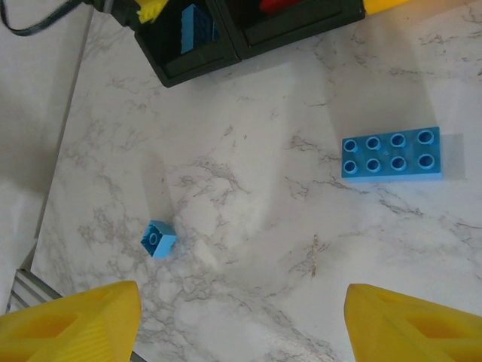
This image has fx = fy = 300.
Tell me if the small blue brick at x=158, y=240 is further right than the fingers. No
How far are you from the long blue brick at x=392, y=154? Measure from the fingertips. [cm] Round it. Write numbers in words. Sixteen centimetres
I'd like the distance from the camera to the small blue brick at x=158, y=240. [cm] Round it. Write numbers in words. Thirty-three centimetres
